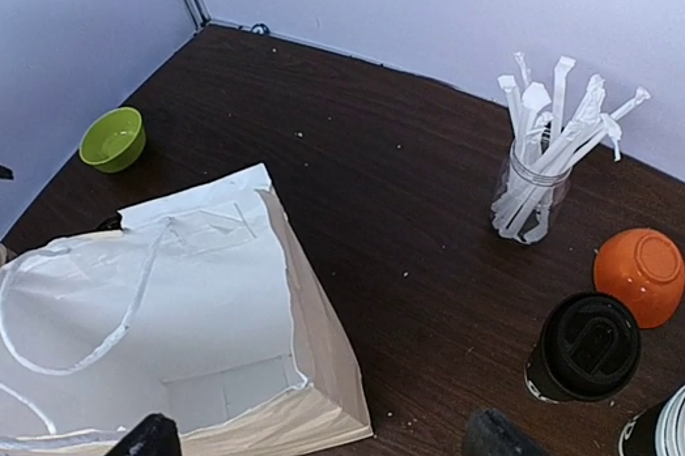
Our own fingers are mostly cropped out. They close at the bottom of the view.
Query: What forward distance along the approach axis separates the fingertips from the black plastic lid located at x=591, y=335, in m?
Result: The black plastic lid located at x=591, y=335: 0.157 metres.
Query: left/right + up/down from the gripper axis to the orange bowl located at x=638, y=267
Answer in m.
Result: You'd move 0.325 metres to the right and 0.118 metres down.
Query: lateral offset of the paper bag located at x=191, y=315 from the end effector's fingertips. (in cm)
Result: Just about 10.0 centimetres to the left.
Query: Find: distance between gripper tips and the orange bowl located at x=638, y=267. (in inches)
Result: It measures 16.7 inches.
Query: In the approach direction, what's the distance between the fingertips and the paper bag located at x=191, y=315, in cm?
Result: 21.2 centimetres forward.
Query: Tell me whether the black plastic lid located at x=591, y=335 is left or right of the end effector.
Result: My answer: right.
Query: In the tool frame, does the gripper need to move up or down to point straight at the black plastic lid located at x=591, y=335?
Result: You'd move down.
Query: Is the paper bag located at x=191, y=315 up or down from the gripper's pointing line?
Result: In the gripper's frame, the vertical direction toward the paper bag located at x=191, y=315 is down.
